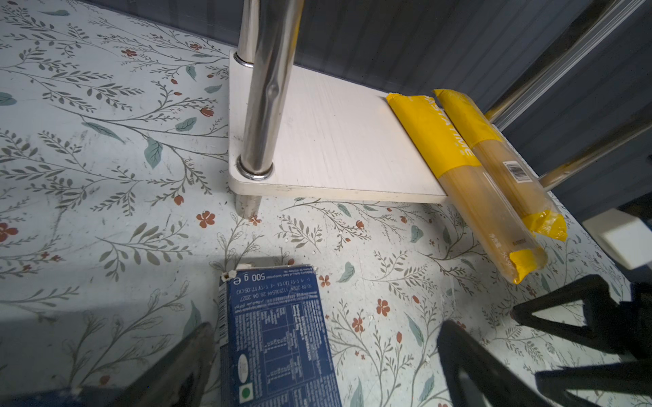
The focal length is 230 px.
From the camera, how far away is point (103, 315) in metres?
0.157

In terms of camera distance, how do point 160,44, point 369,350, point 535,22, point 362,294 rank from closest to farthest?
point 369,350, point 362,294, point 160,44, point 535,22

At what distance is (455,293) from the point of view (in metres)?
0.289

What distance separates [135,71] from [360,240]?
34.3cm

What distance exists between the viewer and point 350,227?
0.282 meters

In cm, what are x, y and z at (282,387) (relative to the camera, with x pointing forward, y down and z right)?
(14.7, 11.1, -2.8)

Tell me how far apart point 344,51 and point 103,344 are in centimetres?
56.1

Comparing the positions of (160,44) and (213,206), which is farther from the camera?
(160,44)

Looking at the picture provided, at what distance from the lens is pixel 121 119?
0.241 metres

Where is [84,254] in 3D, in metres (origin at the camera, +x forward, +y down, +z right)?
(0.171, 0.036, -0.181)

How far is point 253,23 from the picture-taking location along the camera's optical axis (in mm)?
243

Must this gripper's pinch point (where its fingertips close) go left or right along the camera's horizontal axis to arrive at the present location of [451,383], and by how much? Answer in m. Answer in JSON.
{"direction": "right", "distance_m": 0.047}

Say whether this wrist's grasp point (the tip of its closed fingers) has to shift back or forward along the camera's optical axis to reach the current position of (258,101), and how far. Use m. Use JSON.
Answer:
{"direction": "forward", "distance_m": 0.048}

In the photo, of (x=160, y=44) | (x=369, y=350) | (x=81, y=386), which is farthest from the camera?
(x=160, y=44)

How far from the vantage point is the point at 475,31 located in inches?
20.71

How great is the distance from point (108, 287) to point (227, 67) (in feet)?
1.065

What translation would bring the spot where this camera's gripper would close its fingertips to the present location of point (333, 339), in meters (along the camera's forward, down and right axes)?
(0.110, 0.064, 0.007)

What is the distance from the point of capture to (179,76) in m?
0.309

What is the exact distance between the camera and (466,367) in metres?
0.077

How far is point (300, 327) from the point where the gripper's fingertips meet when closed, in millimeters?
84

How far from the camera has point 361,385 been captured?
194mm

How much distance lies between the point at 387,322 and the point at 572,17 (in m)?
0.824

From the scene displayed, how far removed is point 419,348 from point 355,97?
30.3 cm

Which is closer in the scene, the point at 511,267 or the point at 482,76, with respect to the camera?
the point at 511,267

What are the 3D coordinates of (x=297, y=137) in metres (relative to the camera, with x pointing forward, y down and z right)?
(0.234, -0.064, -0.029)

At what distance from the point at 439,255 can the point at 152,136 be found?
376 mm

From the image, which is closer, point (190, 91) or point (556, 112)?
point (190, 91)
